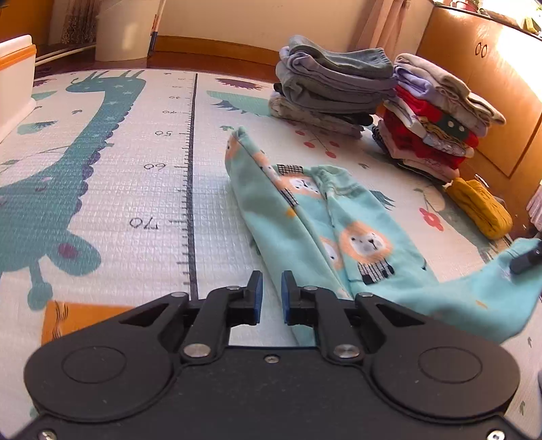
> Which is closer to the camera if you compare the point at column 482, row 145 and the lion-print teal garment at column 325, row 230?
The lion-print teal garment at column 325, row 230.
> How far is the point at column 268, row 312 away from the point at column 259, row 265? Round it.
0.05 m.
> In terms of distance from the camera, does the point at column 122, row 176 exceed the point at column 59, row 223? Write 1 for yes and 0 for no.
1
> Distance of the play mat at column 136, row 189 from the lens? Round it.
0.26 m.
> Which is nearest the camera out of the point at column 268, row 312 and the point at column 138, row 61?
The point at column 268, row 312.
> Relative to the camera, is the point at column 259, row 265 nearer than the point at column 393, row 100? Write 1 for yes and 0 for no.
1
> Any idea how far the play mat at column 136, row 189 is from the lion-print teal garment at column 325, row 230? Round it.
0.22 m.
